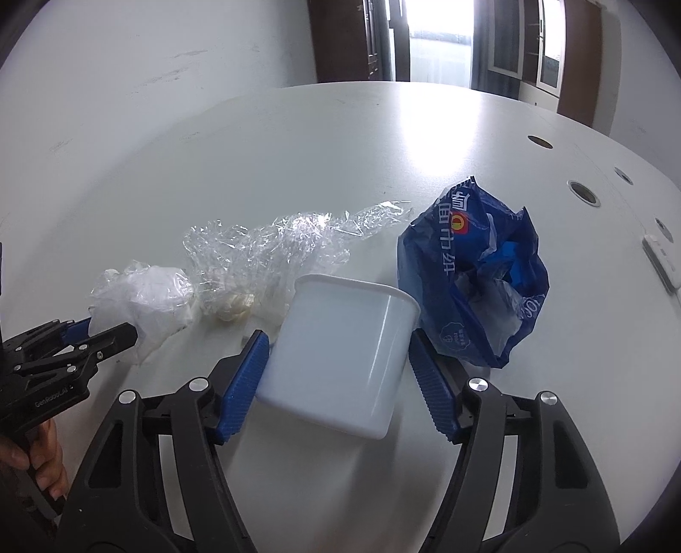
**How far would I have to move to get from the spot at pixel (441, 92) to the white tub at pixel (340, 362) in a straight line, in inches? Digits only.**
32.4

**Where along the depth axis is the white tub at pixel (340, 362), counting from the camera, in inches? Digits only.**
3.9

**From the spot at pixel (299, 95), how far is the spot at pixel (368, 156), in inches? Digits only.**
21.1

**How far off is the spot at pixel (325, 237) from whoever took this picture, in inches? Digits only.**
5.9

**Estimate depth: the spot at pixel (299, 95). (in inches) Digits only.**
25.6

